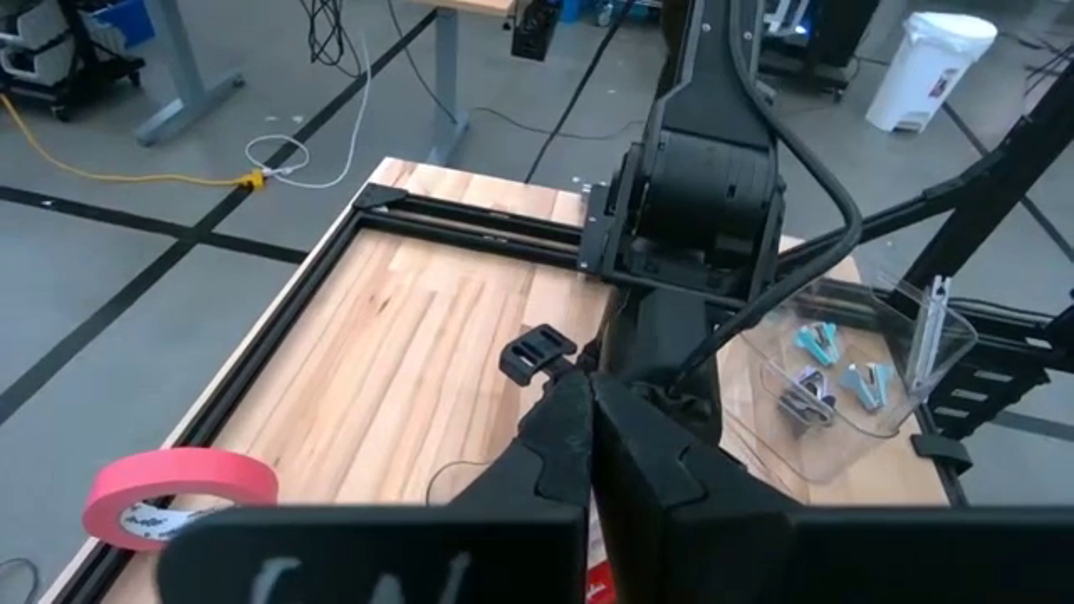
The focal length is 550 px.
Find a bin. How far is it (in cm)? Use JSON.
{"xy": [948, 39], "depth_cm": 295.1}
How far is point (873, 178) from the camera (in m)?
2.82
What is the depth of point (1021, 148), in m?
0.53
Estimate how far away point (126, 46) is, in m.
2.71
